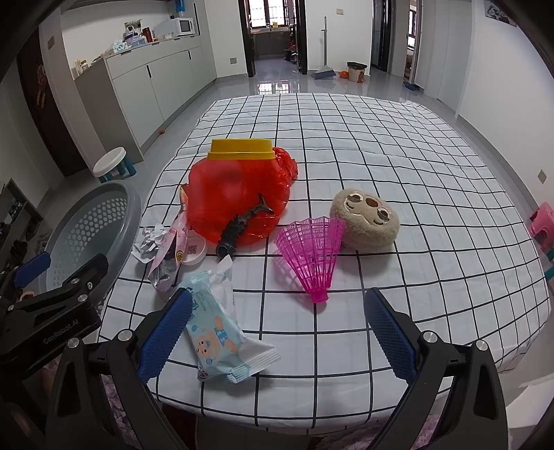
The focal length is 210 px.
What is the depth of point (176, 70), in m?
1.36
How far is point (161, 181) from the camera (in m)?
0.30
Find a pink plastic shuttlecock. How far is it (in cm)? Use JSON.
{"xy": [310, 256], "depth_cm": 18.3}
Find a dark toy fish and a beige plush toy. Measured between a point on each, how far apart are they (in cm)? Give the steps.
Dark toy fish: at (239, 225), depth ≈ 21.1 cm
Beige plush toy: at (365, 218), depth ≈ 18.5 cm
Offset across the image ≈ 12.0 cm
Depth offset = 21.1 - 18.5 = 2.6 cm
Distance = sqrt(offset across the image^2 + depth offset^2) = sqrt(12.0^2 + 2.6^2) = 12.3 cm
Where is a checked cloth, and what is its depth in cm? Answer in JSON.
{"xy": [416, 173], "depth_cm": 28.3}
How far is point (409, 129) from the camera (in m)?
0.38
